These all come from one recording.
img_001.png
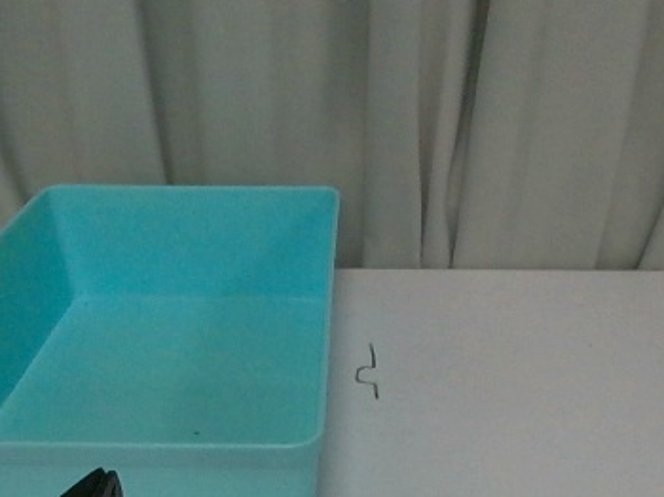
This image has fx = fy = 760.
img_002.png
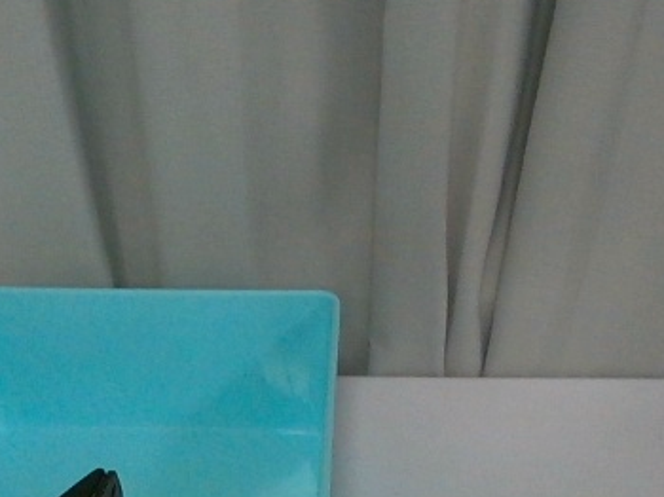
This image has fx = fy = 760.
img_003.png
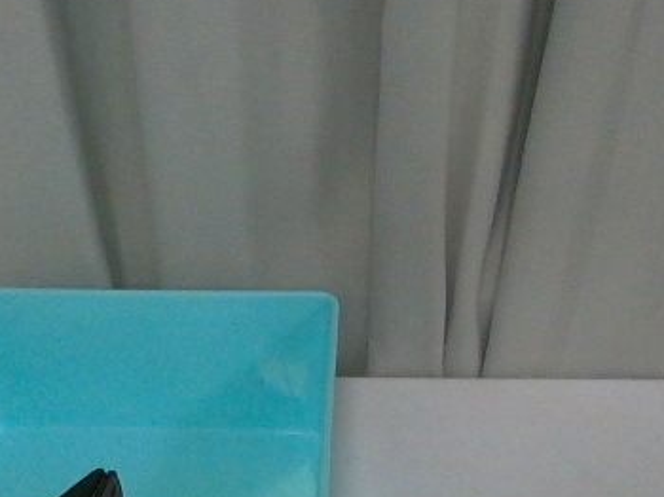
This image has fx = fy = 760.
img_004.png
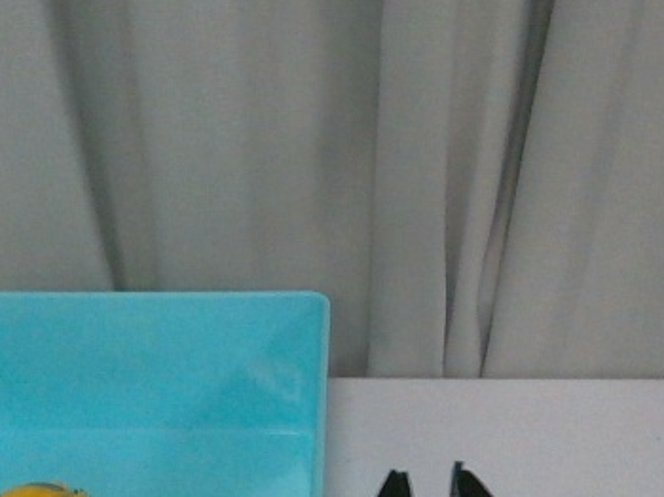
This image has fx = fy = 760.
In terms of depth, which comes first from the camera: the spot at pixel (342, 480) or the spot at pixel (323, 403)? the spot at pixel (323, 403)
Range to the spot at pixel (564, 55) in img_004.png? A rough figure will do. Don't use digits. forty-three centimetres
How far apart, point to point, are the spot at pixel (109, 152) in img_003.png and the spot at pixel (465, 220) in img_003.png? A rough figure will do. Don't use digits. twenty-three centimetres
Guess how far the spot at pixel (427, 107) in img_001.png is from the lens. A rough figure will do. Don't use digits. sixty centimetres
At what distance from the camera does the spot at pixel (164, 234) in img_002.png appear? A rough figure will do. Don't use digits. fifty centimetres
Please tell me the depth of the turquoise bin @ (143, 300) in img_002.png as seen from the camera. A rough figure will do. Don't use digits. forty-five centimetres
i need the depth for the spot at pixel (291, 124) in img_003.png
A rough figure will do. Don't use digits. forty-six centimetres
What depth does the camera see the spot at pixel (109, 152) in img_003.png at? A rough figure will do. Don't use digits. forty-eight centimetres
